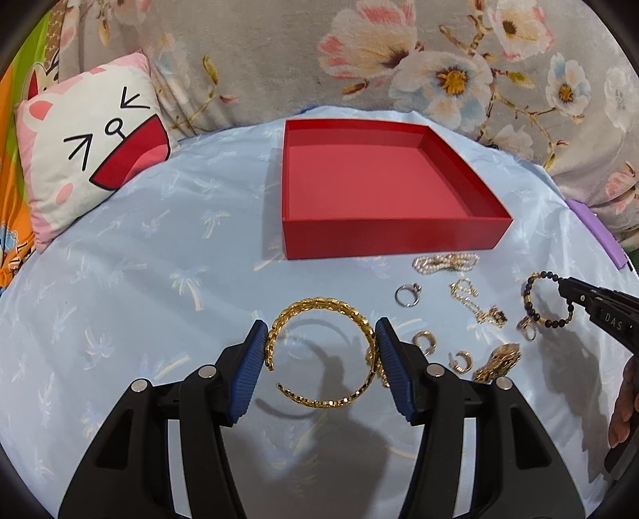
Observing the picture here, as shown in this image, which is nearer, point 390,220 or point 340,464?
point 340,464

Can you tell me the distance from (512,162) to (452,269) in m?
0.38

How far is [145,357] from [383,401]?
174mm

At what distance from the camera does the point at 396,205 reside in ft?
0.92

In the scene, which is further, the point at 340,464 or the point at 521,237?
the point at 521,237

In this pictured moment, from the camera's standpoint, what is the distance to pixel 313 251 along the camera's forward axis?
214 mm

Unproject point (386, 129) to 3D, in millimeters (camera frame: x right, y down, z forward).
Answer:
(110, -213, 355)

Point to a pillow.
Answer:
(88,152)

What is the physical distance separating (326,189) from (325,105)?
10.42 inches

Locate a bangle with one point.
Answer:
[320, 351]

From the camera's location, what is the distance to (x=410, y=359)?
8.1cm

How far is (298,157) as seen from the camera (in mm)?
346

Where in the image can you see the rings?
(407, 296)

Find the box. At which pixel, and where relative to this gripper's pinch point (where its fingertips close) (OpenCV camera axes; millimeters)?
(383, 236), offset (55, -55, 76)

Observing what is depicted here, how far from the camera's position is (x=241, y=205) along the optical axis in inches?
11.11

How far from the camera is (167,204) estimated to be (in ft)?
0.94

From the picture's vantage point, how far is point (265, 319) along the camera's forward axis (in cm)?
17.5

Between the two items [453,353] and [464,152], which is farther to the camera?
[464,152]

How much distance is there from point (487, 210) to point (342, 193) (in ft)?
0.60

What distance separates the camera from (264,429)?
4.65 inches

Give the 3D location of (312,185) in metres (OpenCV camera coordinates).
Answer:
(-0.009, -0.092, 0.298)

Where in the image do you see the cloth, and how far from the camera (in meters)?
[140,280], 0.193 meters
